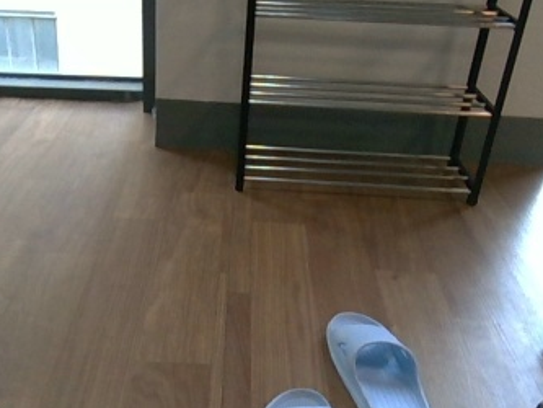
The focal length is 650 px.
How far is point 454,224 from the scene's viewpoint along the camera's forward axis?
1.303 meters

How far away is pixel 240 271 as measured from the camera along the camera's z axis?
108.5 centimetres

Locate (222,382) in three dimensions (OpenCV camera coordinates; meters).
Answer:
(-0.064, 0.233, 0.832)

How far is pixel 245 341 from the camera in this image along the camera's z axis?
2.996ft

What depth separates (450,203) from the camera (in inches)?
55.07

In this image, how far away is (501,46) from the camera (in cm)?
152.8

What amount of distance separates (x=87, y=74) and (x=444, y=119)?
109.0cm

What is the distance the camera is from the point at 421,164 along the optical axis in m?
1.588

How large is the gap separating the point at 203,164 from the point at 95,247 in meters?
0.441

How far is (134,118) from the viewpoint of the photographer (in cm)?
179.2

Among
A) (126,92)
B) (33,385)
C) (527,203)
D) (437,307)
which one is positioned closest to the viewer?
(33,385)

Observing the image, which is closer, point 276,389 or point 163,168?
point 276,389

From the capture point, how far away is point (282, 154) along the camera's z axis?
5.215 feet

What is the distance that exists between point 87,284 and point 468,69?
1.007 meters

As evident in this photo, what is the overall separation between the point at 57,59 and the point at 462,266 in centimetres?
165.8

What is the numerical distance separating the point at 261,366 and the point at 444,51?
3.134 feet

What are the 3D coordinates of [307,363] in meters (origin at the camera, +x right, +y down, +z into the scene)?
(0.049, 0.218, 0.885)

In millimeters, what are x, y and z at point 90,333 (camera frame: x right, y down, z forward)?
(-259, 185, 901)

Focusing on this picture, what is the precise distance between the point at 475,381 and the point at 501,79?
0.794m

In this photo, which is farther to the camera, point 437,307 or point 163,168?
point 163,168

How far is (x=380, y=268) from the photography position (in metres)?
1.129

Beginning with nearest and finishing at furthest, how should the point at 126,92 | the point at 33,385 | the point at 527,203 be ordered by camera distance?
the point at 33,385 → the point at 527,203 → the point at 126,92

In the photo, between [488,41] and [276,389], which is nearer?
[276,389]
